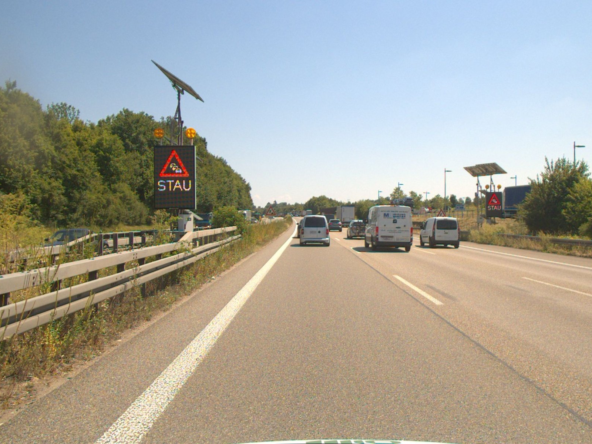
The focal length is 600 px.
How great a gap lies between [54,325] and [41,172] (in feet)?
204

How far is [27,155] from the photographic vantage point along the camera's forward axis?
191ft

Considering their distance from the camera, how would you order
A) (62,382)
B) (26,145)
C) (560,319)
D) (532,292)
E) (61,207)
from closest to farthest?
1. (62,382)
2. (560,319)
3. (532,292)
4. (26,145)
5. (61,207)

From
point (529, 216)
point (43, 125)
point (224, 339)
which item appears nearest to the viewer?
point (224, 339)

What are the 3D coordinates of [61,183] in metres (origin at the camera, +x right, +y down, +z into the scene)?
(-25.29, -3.95, 65.78)

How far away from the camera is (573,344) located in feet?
25.1

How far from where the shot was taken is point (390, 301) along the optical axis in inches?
462

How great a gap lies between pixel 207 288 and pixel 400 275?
6283 millimetres

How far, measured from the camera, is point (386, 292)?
523 inches

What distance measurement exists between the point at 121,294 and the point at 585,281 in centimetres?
1268

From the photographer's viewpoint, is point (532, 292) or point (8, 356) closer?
point (8, 356)

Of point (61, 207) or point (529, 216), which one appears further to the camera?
point (61, 207)

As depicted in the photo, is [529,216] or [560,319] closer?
[560,319]

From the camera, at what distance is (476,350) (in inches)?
286

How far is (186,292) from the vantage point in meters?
12.4

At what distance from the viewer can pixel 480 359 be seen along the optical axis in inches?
267

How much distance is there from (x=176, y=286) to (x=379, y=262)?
10937 mm

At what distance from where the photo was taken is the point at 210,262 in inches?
650

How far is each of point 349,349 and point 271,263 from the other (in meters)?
14.7

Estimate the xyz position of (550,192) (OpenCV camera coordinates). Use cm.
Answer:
(1829, -201, 4219)

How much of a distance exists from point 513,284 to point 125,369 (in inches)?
456

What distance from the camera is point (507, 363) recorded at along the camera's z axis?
6.50m

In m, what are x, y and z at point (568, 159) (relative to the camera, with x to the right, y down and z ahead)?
(20.74, -4.56, 44.61)
